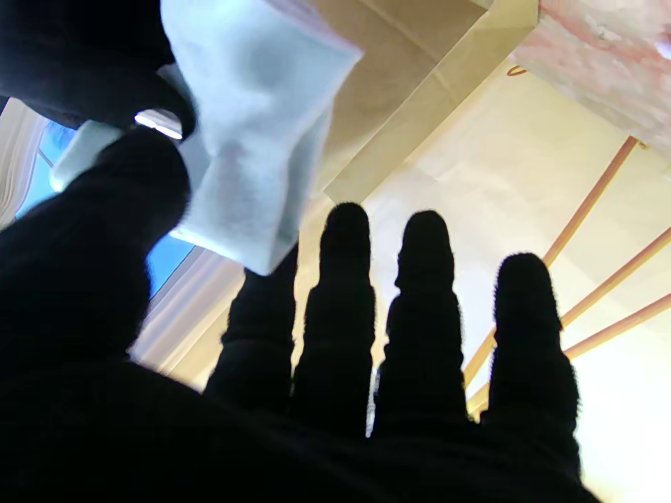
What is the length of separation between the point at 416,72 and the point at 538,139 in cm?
27.7

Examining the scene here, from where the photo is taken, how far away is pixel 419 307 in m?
0.114

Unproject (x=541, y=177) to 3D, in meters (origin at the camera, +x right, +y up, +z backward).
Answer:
(0.265, 0.095, -0.509)

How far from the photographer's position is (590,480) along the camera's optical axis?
1.444 ft

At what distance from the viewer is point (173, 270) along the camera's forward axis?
617mm

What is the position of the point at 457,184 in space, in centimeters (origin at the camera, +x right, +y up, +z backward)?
(17.3, 9.7, -55.7)

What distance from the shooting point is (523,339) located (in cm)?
11.2

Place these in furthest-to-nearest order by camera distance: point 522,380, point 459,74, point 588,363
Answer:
point 588,363
point 459,74
point 522,380

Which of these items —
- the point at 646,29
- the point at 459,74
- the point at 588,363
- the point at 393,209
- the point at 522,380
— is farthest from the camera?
the point at 393,209

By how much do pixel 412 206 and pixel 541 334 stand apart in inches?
18.65

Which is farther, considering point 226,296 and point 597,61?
point 226,296

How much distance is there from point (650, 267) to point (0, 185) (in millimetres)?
1088

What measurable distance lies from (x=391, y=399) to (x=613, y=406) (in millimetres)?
463

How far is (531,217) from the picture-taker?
1.667ft

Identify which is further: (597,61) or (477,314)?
(477,314)

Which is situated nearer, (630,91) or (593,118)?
(630,91)

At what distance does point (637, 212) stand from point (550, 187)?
9.4 cm

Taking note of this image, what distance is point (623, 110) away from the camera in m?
0.424

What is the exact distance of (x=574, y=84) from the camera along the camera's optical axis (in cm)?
45.6

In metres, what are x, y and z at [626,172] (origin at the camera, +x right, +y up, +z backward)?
(0.336, 0.092, -0.460)

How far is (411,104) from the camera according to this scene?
0.369 meters

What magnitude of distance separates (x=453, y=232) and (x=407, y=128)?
0.209 meters

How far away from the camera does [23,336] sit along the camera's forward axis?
50 mm
